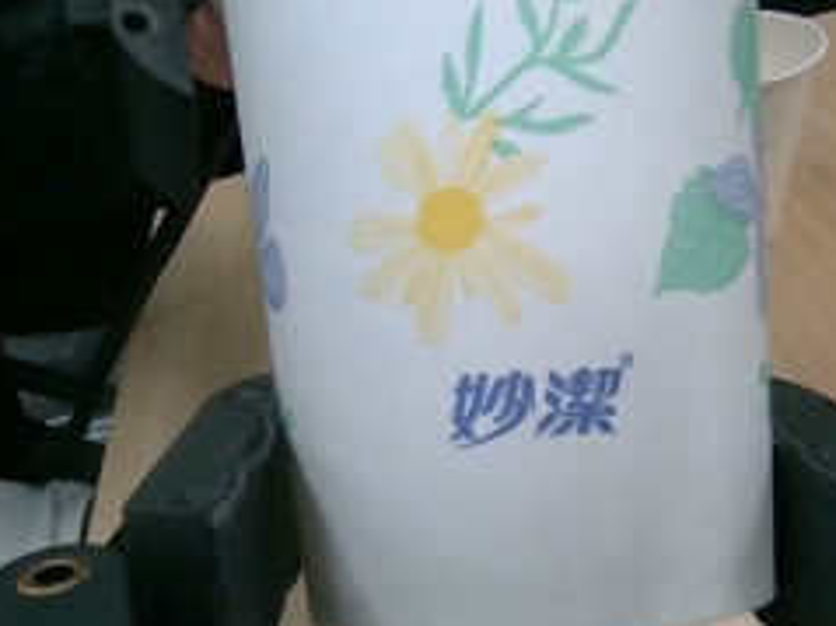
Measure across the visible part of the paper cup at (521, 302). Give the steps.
Real size ≈ 5.1 cm
Edges: (270, 311), (759, 295)
Apparent size = √((759 - 270)² + (311 - 295)²) = 489 px
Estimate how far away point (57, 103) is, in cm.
26.9
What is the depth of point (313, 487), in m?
0.081
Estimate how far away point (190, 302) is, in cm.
38.7
